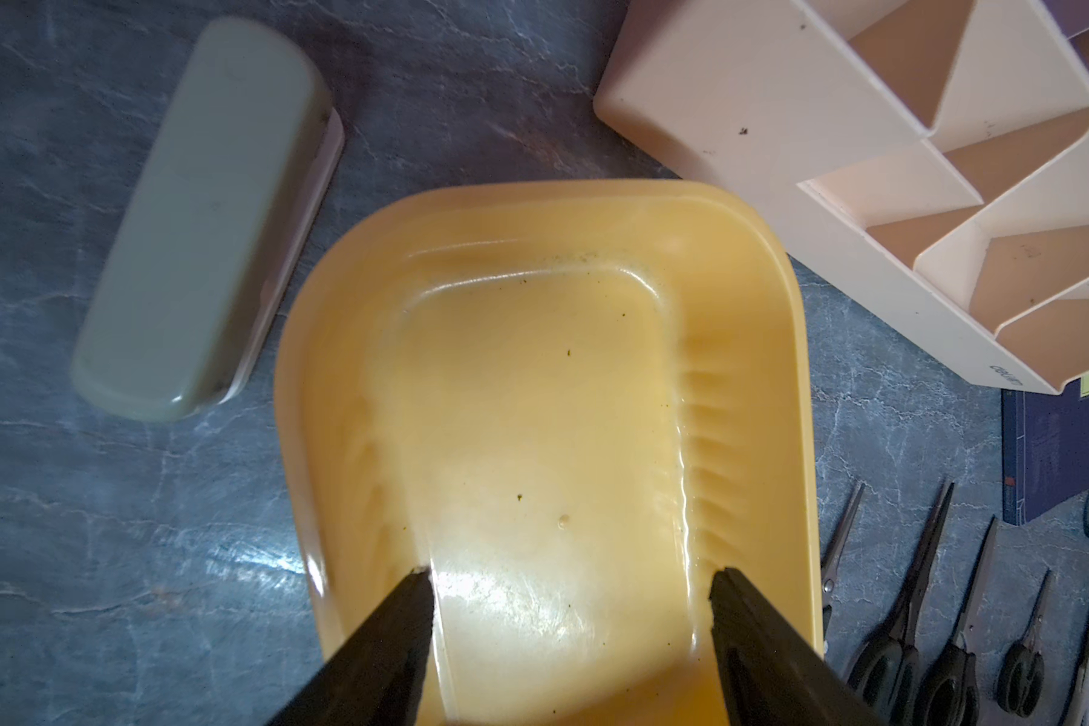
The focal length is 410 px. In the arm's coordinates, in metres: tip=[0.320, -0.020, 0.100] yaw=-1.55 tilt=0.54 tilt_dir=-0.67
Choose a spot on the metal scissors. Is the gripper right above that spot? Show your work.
Metal scissors: pixel (949, 694)
Spot straight below the gripper: (499, 472)
Gap right in the image ~ 0.330 m
Gap up in the image ~ -0.194 m
Image right, in the arm's axes = (cos(yaw), sin(yaw)) = (cos(-1.55), sin(-1.55)) = (0.021, -1.000)
Image up, in the arm's axes = (-sin(yaw), cos(yaw)) = (1.000, 0.021)
Move = gap right * image right + gap up * image up = 0.330 * (0.021, -1.000) + (-0.194) * (1.000, 0.021) = (-0.187, -0.334) m
Goal = tip + move = (0.320, -0.020) + (-0.187, -0.334) = (0.133, -0.354) m
Length of the move = sqrt((-0.187)**2 + (-0.334)**2) = 0.383 m
Lined up (within 0.02 m)? 0.383 >= 0.02, so no
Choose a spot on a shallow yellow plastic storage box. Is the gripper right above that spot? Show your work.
Shallow yellow plastic storage box: pixel (542, 389)
Spot straight below the gripper: (499, 472)
Gap right in the image ~ 0.020 m
Gap up in the image ~ 0.034 m
Image right, in the arm's axes = (cos(yaw), sin(yaw)) = (cos(-1.55), sin(-1.55)) = (0.021, -1.000)
Image up, in the arm's axes = (-sin(yaw), cos(yaw)) = (1.000, 0.021)
Move = gap right * image right + gap up * image up = 0.020 * (0.021, -1.000) + 0.034 * (1.000, 0.021) = (0.034, -0.019) m
Goal = tip + move = (0.320, -0.020) + (0.034, -0.019) = (0.354, -0.039) m
Length of the move = sqrt(0.034**2 + (-0.019)**2) = 0.039 m
Lined up (within 0.02 m)? 0.039 >= 0.02, so no
